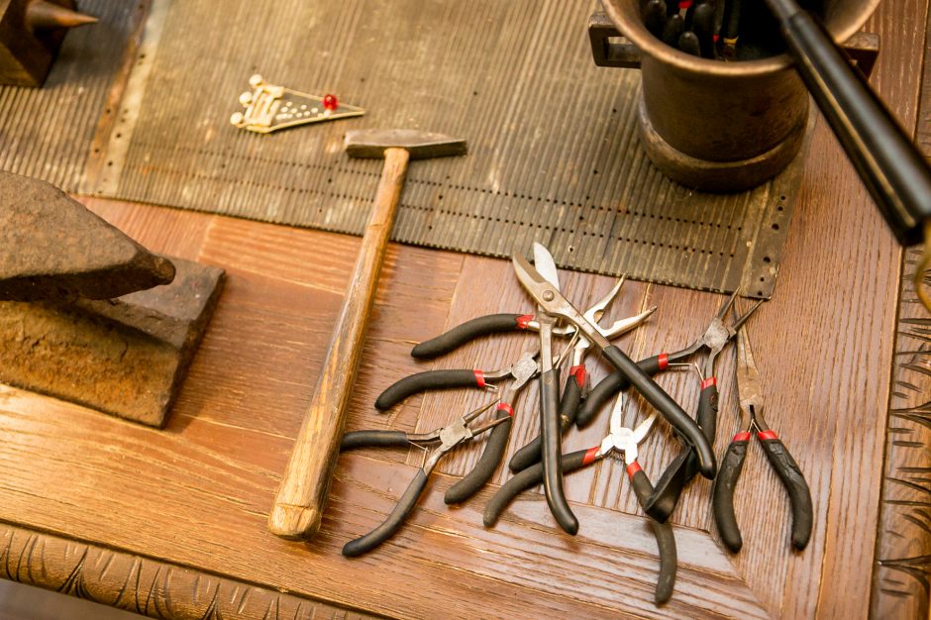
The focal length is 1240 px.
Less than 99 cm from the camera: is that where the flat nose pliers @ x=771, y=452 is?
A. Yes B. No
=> A. Yes
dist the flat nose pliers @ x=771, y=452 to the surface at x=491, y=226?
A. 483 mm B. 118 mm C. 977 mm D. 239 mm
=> D. 239 mm
